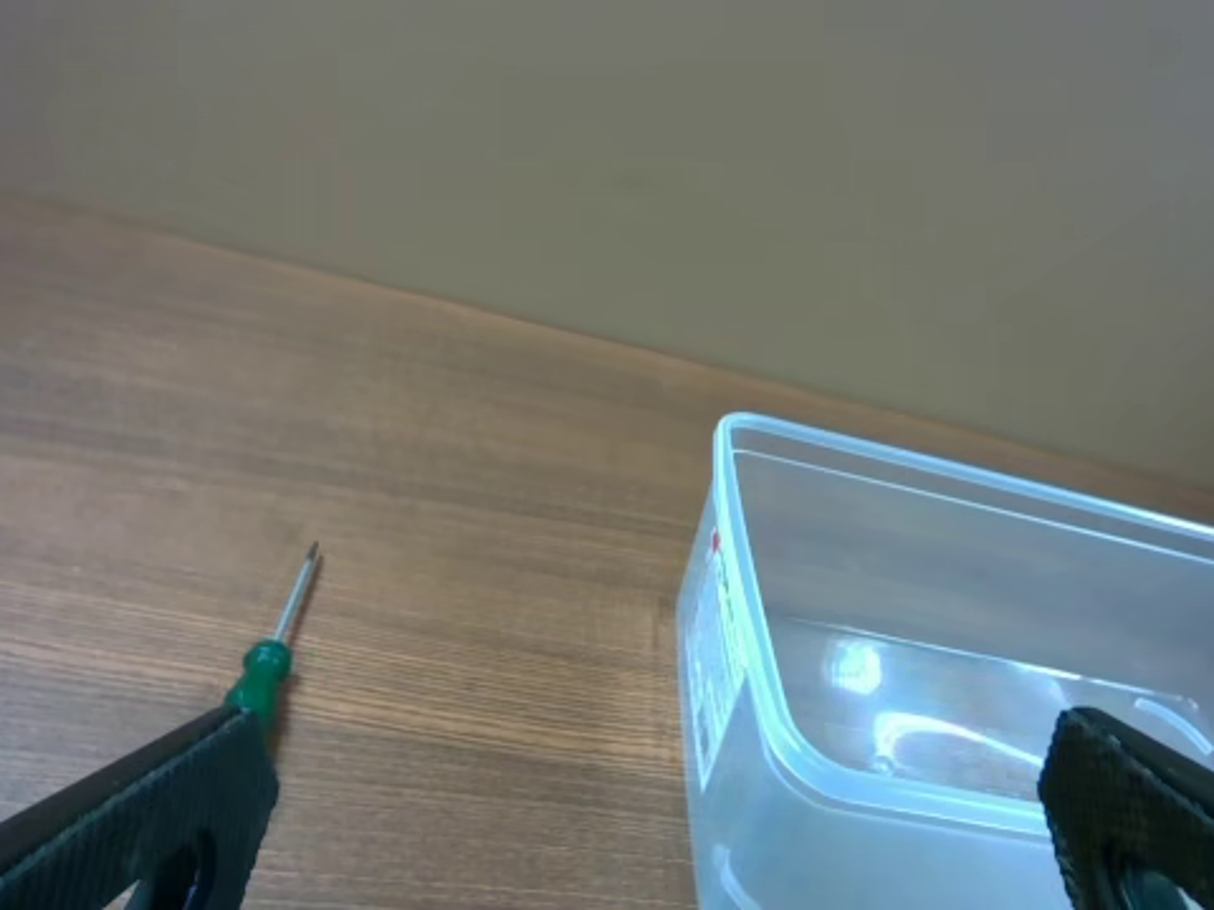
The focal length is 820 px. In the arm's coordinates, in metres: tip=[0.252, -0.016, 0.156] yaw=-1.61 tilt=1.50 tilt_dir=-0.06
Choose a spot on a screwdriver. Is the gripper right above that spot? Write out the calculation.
Screwdriver: pixel (266, 666)
Spot straight below the gripper: below the image
Gap right in the image ≈ -0.092 m
Gap up in the image ≈ 0.136 m
Image right, in the arm's axes = (cos(yaw), sin(yaw)) = (cos(-1.61), sin(-1.61)) = (-0.039, -0.999)
Image up, in the arm's axes = (-sin(yaw), cos(yaw)) = (0.999, -0.039)
Move = gap right * image right + gap up * image up = -0.092 * (-0.039, -0.999) + 0.136 * (0.999, -0.039) = (0.139, 0.087) m
New position = tip + move = (0.252, -0.016) + (0.139, 0.087) = (0.391, 0.071) m
Distance to move = sqrt(0.139^2 + 0.087^2) = 0.164 m
Lined up (within 0.02 m)? 0.164 >= 0.02, so no
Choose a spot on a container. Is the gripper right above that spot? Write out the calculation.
Container: pixel (929, 597)
Spot straight below the gripper: below the image
Gap right in the image ≈ 0.169 m
Gap up in the image ≈ 0.233 m
Image right, in the arm's axes = (cos(yaw), sin(yaw)) = (cos(-1.61), sin(-1.61)) = (-0.039, -0.999)
Image up, in the arm's axes = (-sin(yaw), cos(yaw)) = (0.999, -0.039)
Move = gap right * image right + gap up * image up = 0.169 * (-0.039, -0.999) + 0.233 * (0.999, -0.039) = (0.226, -0.178) m
New position = tip + move = (0.252, -0.016) + (0.226, -0.178) = (0.478, -0.194) m
Distance to move = sqrt(0.226^2 + (-0.178)^2) = 0.288 m
Lined up (within 0.02 m)? 0.288 >= 0.02, so no
